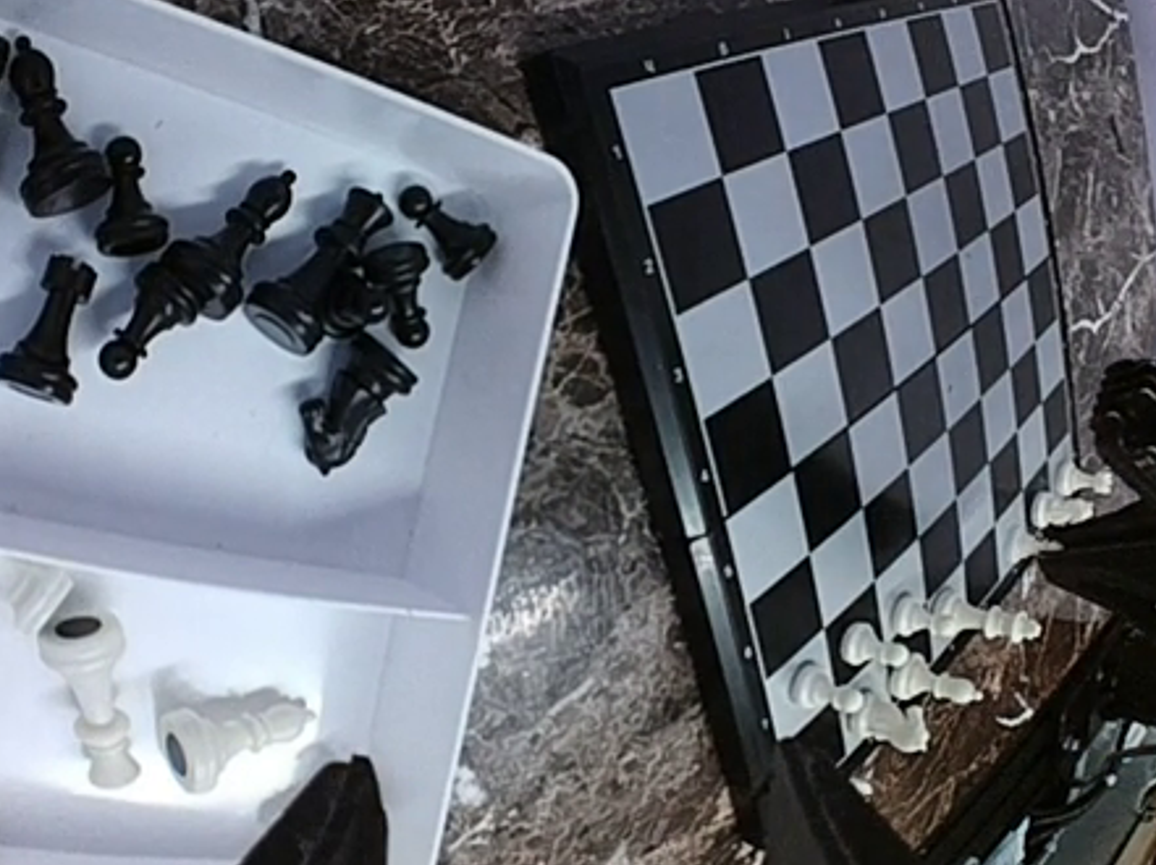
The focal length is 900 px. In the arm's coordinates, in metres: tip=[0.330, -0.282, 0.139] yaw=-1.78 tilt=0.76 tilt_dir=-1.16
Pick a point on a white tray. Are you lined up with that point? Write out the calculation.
White tray: at (258, 580)
Spot straight below the gripper: (282, 600)
Error right in the picture ≈ -0.003 m
Error up in the picture ≈ 0.003 m
Picture right, in the arm's axes = (cos(yaw), sin(yaw)) = (cos(-1.78), sin(-1.78)) = (-0.208, -0.978)
Picture up, in the arm's axes = (-sin(yaw), cos(yaw)) = (0.978, -0.208)
Move = error right × picture right + error up × picture up = -0.003 × (-0.208, -0.978) + 0.003 × (0.978, -0.208) = (0.004, 0.002) m
New position = tip + move = (0.330, -0.282) + (0.004, 0.002) = (0.334, -0.280) m
Length of the move = √(0.004² + 0.002²) = 0.004 m
Lined up (within 0.02 m)? 0.004 < 0.02, so yes
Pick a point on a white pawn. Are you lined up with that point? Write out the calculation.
White pawn: at (85, 646)
Spot straight below the gripper: (282, 600)
Error right in the picture ≈ -0.040 m
Error up in the picture ≈ -0.008 m
Picture right, in the arm's axes = (cos(yaw), sin(yaw)) = (cos(-1.78), sin(-1.78)) = (-0.208, -0.978)
Picture up, in the arm's axes = (-sin(yaw), cos(yaw)) = (0.978, -0.208)
Move = error right × picture right + error up × picture up = -0.040 × (-0.208, -0.978) + (-0.008) × (0.978, -0.208) = (0.000, 0.041) m
New position = tip + move = (0.330, -0.282) + (0.000, 0.041) = (0.330, -0.241) m
Length of the move = √(0.000² + 0.041²) = 0.041 m
Lined up (within 0.02 m)? 0.041 ≥ 0.02, so no
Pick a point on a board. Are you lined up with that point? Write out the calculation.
Board: at (819, 242)
Spot straight below the gripper: (282, 600)
Error right in the picture ≈ 0.183 m
Error up in the picture ≈ 0.079 m
Picture right, in the arm's axes = (cos(yaw), sin(yaw)) = (cos(-1.78), sin(-1.78)) = (-0.208, -0.978)
Picture up, in the arm's axes = (-sin(yaw), cos(yaw)) = (0.978, -0.208)
Move = error right × picture right + error up × picture up = 0.183 × (-0.208, -0.978) + 0.079 × (0.978, -0.208) = (0.039, -0.195) m
New position = tip + move = (0.330, -0.282) + (0.039, -0.195) = (0.369, -0.477) m
Length of the move = √(0.039² + (-0.195)²) = 0.199 m
Lined up (within 0.02 m)? 0.199 ≥ 0.02, so no
